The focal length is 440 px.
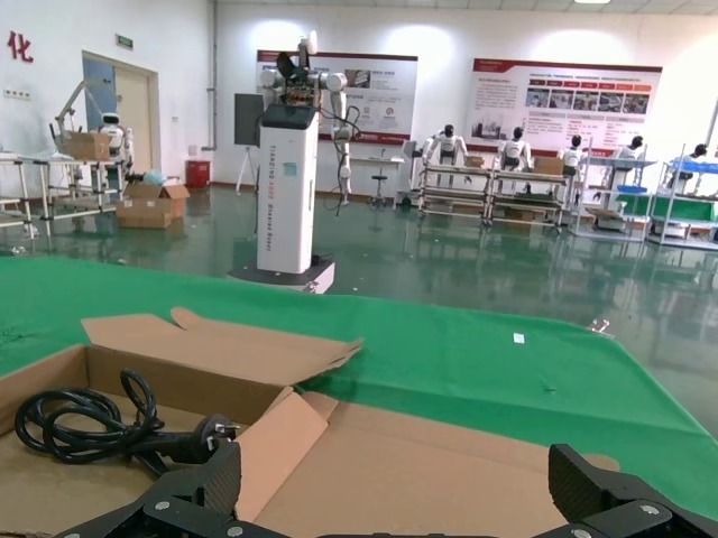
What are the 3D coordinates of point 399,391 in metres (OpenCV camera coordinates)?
(0.045, 0.142, 0.518)

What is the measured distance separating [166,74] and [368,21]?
2.960m

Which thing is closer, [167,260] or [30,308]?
[30,308]

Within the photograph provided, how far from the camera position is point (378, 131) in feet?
21.884

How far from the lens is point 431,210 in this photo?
648.1cm

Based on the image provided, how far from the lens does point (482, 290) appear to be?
346.6 cm

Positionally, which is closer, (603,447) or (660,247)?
(603,447)

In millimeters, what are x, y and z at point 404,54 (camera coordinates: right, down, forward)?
(625, -3165, 6359)

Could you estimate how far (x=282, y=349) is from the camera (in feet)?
1.986

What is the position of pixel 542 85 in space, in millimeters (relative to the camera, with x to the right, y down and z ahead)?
(2568, -2643, 6189)

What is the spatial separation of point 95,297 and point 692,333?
3477mm

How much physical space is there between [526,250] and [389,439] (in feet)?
15.439

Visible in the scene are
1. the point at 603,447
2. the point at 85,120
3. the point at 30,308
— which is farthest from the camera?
the point at 85,120

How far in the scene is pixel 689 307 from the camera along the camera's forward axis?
11.136ft

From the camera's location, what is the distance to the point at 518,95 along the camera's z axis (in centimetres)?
626.8

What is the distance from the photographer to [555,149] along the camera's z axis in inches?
250.34

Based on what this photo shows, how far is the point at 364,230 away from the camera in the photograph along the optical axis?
5.117m

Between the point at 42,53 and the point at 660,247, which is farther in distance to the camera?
the point at 660,247

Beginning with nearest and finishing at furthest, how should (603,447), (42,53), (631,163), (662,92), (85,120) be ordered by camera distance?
(603,447)
(42,53)
(85,120)
(631,163)
(662,92)

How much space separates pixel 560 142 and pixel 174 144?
18.373ft

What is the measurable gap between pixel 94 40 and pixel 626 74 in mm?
6825

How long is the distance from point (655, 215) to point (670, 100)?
2048mm

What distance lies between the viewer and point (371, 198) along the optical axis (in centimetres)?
680.0
